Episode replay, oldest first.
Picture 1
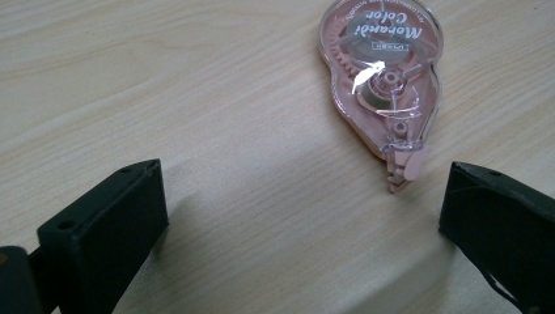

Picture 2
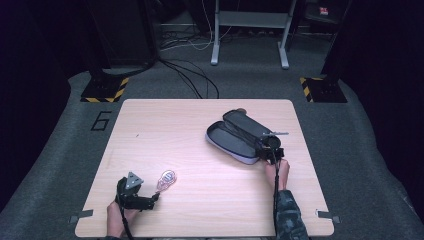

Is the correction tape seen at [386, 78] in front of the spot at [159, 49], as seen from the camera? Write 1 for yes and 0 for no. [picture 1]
1

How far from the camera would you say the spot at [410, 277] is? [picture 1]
9.0 cm

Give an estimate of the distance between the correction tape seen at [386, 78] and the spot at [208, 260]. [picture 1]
9.1 cm

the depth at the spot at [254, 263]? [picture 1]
9.3 cm

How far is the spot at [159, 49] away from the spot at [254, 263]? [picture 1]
10.8 cm

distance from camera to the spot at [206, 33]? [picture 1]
13.9 cm

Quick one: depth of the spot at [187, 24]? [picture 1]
14.2 cm

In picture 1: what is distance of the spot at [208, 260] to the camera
9.3 cm

